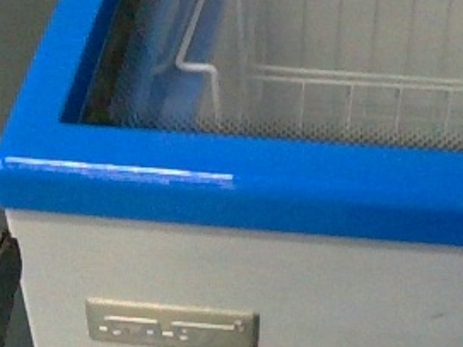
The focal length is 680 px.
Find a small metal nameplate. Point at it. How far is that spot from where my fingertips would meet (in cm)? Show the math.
Where the fingertips would meet: pixel (287, 259), depth ~ 10.2 cm
Small metal nameplate: pixel (173, 327), depth ~ 28.1 cm
Forward = object depth - fingertip depth = 28.1 - 10.2 = 17.9 cm
Right of the fingertips ~ -3.1 cm
Down from the fingertips ~ 6.6 cm
Straight-line distance = sqrt(forward**2 + right**2 + down**2) = sqrt(17.9**2 + (-3.1)**2 + 6.6**2) = 19.3 cm
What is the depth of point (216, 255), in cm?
25.8
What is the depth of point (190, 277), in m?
0.265
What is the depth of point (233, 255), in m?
0.257
